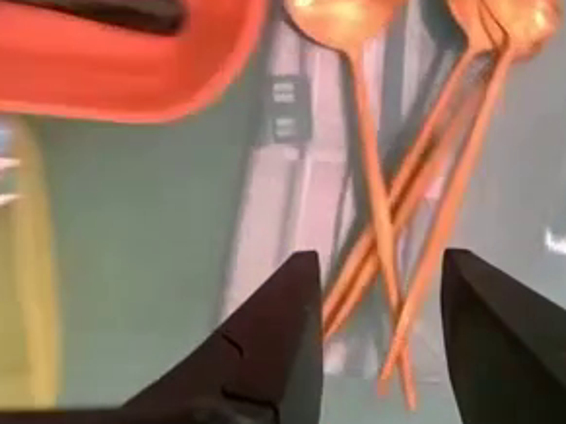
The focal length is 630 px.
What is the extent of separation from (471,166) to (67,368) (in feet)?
0.615

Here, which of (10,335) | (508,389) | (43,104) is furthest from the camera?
(10,335)

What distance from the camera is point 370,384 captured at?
293 millimetres

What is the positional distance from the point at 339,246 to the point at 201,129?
7.7 cm

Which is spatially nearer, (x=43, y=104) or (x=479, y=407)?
(x=479, y=407)

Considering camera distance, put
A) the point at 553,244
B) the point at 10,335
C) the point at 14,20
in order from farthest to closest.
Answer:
the point at 553,244, the point at 10,335, the point at 14,20

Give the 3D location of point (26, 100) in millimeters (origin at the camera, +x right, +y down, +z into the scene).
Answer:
(-68, -30, 169)

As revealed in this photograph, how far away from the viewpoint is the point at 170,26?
0.236m

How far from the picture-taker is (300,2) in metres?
0.237

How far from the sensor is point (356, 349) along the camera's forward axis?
0.288 metres

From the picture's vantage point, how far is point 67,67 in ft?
0.718

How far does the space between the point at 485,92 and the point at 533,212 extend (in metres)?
0.069

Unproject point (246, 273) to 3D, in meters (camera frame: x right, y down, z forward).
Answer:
(-0.015, 0.026, 0.271)

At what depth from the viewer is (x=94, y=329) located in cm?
26.3

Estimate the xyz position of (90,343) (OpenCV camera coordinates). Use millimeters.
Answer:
(-79, 53, 264)

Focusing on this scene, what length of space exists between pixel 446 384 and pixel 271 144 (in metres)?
0.144

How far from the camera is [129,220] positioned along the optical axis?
0.842ft

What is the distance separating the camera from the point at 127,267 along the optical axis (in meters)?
0.261

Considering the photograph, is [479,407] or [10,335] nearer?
[479,407]

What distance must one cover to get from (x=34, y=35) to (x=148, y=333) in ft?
0.412

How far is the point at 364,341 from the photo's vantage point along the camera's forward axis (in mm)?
288

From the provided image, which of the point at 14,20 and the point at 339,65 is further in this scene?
the point at 339,65

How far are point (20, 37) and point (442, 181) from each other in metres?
0.176
